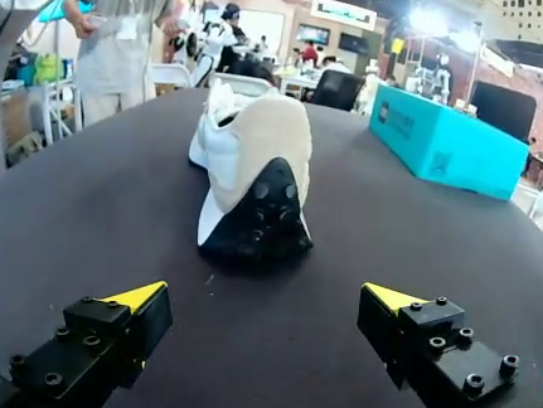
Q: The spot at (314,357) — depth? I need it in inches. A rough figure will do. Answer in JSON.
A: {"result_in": 6}
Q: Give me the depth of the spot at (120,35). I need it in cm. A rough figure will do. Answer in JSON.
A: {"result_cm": 80}
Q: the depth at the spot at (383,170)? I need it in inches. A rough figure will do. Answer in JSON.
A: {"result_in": 17}
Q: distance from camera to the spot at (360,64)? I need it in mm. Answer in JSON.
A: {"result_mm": 5441}
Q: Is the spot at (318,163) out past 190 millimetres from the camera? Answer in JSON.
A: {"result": true}
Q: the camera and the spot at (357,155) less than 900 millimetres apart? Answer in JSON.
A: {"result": true}
